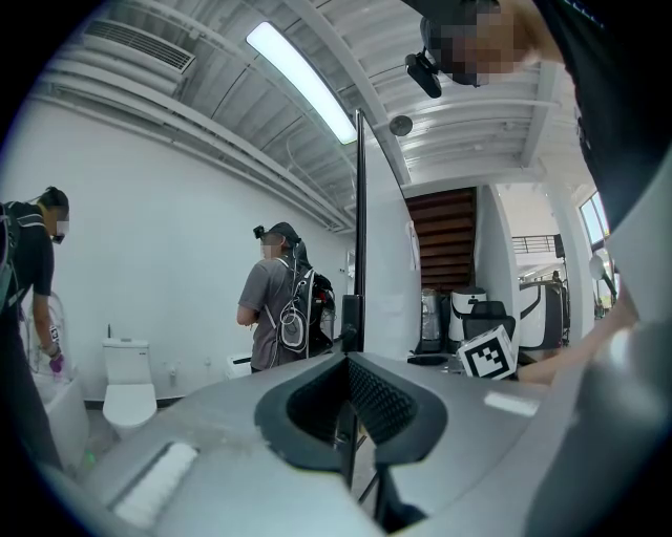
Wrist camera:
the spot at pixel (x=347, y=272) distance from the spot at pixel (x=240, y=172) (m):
2.78
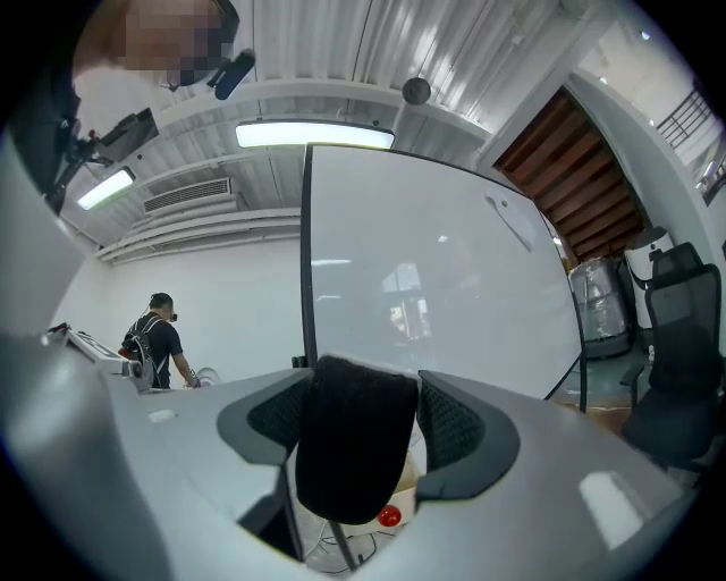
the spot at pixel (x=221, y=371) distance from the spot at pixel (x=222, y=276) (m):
1.21
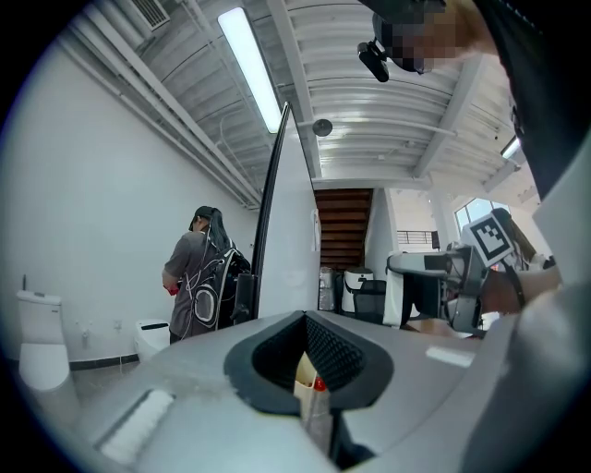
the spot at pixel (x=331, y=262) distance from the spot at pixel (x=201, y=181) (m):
3.41
